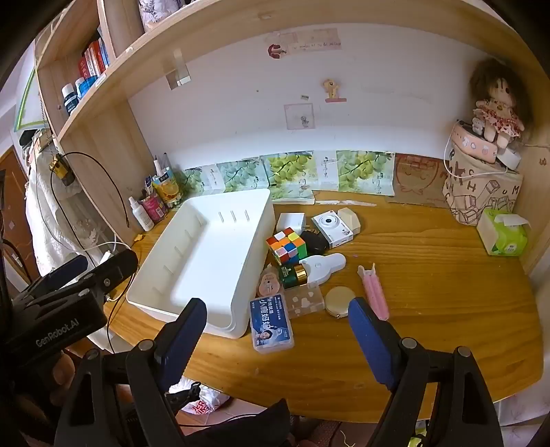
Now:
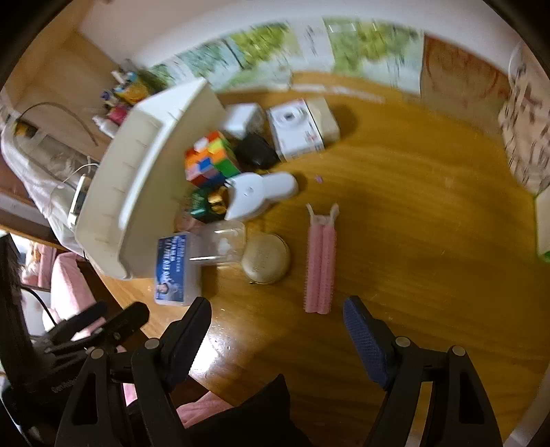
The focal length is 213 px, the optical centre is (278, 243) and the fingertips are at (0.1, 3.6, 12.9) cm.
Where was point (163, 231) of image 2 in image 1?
[251, 296]
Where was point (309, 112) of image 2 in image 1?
[339, 217]
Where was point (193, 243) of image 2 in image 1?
[285, 300]
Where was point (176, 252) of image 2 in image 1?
[274, 307]
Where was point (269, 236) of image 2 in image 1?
[340, 288]
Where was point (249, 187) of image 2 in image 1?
[317, 262]
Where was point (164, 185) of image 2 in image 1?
[252, 264]
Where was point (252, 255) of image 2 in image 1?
[334, 300]
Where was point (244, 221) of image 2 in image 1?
[319, 284]
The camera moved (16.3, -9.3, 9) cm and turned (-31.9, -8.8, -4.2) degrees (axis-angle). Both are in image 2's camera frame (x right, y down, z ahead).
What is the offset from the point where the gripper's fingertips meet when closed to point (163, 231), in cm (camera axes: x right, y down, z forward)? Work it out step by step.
In image 1: (251, 296)
Lens distortion: too large to triangulate
Depth ~ 25.5 cm
Right of the camera ~ -15.4 cm
Down from the camera ~ -1.6 cm
From the fingertips = (right, down, depth) - fingertips = (-15.4, -1.6, 25.5) - (0.1, 3.6, 12.9) = (-15.5, -5.2, 12.6) cm
Between the fingers? no
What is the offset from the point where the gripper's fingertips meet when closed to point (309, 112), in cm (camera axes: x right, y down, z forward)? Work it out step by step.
In image 1: (339, 217)
Lens distortion: large, but it mostly cancels out here
With the camera's turn undone = (339, 217) rotated by (31.9, 8.8, 4.2) degrees = (408, 72)
Disparity in x = 408 - 309 = 99 px
Pixels from centre = 408 - 278 = 130 px
Depth = (focal length * move right - pixels from centre * move ahead) / disparity = (213 * 16.3 - 130 * 9) / 99 = (3471.9 - 1170) / 99 = 2301.9 / 99 = 23.3 cm
Right of the camera ~ 4.0 cm
Down from the camera ~ -16.7 cm
From the fingertips = (right, down, depth) - fingertips = (4.0, -16.7, 23.3) - (0.1, 3.6, 12.9) = (3.9, -20.3, 10.4) cm
Between the fingers? no
